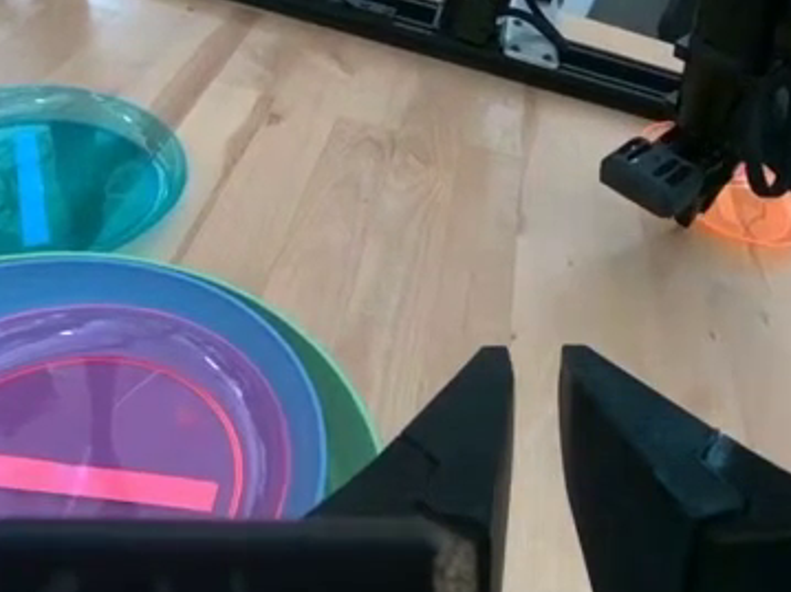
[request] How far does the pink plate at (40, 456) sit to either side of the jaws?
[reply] left 171 millimetres
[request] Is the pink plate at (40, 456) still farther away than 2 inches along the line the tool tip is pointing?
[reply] yes
